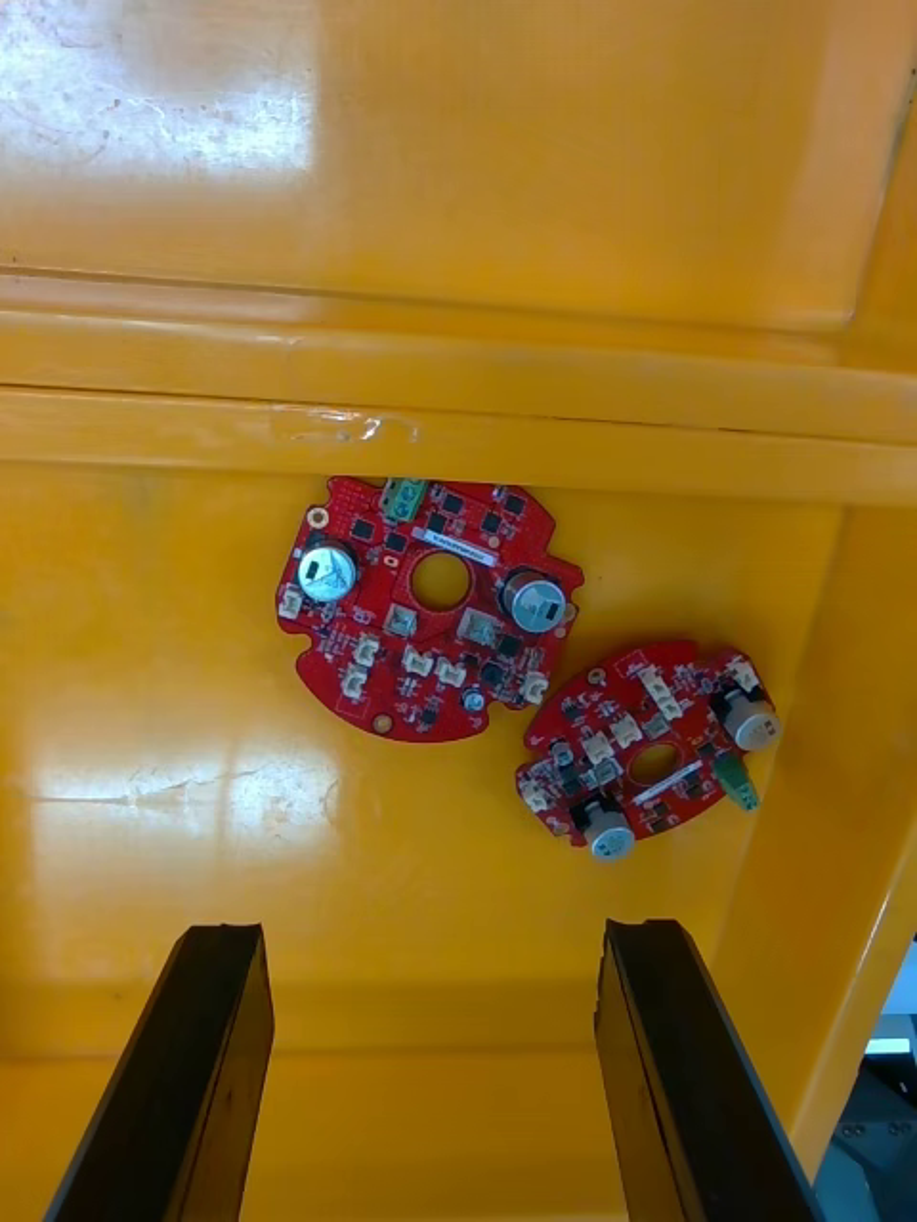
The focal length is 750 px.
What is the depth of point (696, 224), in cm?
20.6
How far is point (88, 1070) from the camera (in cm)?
30.4
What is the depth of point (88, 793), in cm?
25.9
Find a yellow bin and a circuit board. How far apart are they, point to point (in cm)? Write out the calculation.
Yellow bin: pixel (696, 294), depth ≈ 21.3 cm
Circuit board: pixel (348, 575), depth ≈ 21.6 cm
Difference across the image ≈ 12.8 cm
Depth difference = 21.6 - 21.3 = 0.3 cm
Distance = sqrt(difference across the image^2 + depth difference^2) = sqrt(12.8^2 + 0.3^2) = 12.8 cm
